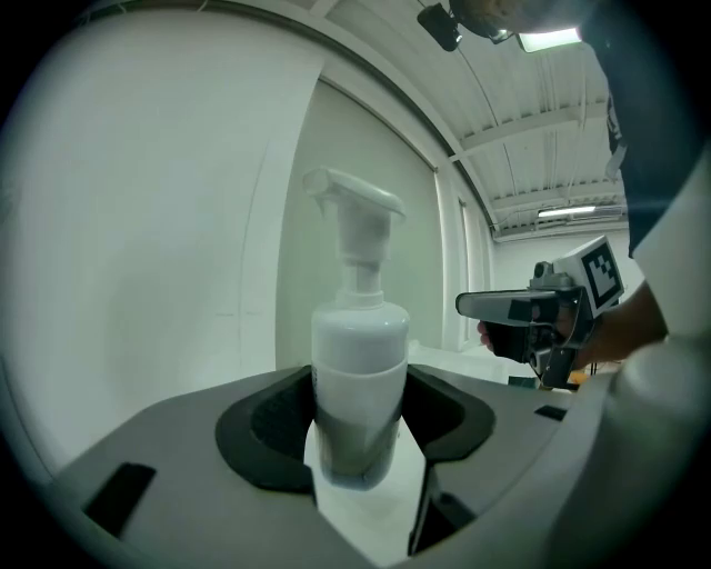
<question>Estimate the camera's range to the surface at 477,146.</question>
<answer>Around 125.0 centimeters</answer>
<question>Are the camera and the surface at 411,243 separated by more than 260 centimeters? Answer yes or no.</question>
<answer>No</answer>
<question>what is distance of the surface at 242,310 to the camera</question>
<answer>Around 37.6 centimeters</answer>
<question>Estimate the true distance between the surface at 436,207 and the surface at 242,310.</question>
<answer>Around 182.5 centimeters</answer>
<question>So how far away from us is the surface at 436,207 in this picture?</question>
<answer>Around 154.6 centimeters</answer>
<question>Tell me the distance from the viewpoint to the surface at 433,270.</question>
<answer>Around 139.8 centimeters</answer>
